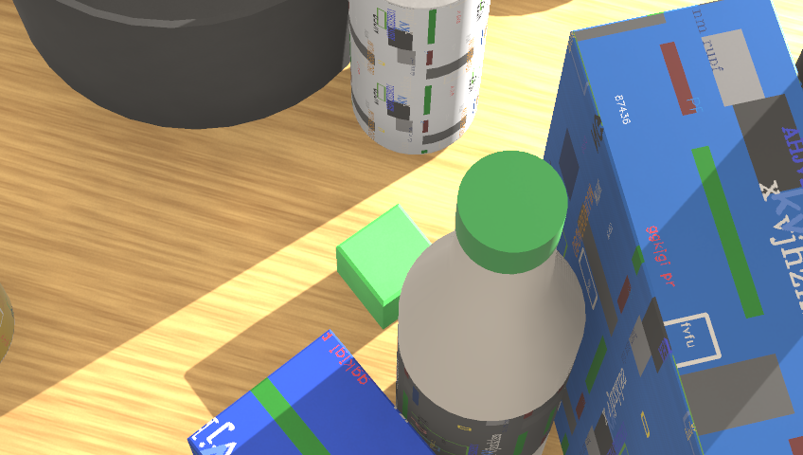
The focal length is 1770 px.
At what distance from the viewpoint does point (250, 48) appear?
26.65 inches

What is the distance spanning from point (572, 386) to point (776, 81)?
170 mm

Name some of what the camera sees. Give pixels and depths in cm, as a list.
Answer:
- cube [381, 262]: 68.5 cm

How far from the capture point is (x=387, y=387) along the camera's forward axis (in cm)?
69.9

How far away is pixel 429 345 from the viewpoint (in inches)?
21.57

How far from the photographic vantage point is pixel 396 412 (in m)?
0.618

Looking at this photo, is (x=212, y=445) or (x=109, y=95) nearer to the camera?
(x=212, y=445)

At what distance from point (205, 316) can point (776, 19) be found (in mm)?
288

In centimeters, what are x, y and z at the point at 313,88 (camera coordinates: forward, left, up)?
(74.1, 3.7, 5.8)

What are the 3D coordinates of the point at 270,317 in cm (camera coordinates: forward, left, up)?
(70.9, 5.3, -3.6)

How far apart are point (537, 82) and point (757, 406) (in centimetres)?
30.1

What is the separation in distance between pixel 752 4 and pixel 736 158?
0.050m

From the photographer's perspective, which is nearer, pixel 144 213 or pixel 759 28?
pixel 759 28

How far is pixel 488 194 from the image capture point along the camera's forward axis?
0.479 metres

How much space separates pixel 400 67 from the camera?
25.92 inches

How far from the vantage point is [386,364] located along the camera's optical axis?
70.2 centimetres

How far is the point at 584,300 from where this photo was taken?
578 mm

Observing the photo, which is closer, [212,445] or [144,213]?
[212,445]
